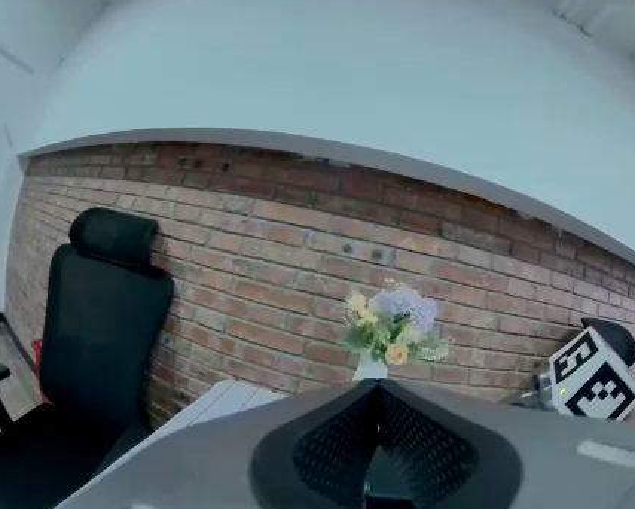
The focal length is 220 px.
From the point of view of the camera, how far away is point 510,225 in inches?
20.47

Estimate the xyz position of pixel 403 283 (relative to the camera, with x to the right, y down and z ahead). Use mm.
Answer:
(229, 78, 567)

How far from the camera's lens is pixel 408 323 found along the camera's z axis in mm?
362

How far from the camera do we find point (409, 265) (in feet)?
1.869

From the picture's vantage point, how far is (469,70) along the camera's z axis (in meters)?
0.471

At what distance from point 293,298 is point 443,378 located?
19.17 inches

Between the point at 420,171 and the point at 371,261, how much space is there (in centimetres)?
26.8

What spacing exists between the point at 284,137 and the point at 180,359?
73.2 centimetres

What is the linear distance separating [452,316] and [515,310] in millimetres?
216

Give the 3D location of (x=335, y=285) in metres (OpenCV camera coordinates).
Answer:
(0.046, 0.082, 0.602)

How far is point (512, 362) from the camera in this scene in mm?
470

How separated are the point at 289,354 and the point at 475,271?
1.910 feet

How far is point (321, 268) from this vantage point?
61.4cm

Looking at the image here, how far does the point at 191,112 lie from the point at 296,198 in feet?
1.388

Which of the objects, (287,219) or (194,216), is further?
(194,216)

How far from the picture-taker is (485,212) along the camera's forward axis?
540mm

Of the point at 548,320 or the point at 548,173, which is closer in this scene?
the point at 548,173

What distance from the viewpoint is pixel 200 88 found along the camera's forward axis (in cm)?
61.8

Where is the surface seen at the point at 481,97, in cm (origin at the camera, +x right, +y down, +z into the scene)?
(42.7, -46.2, 45.4)

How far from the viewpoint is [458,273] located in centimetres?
54.0
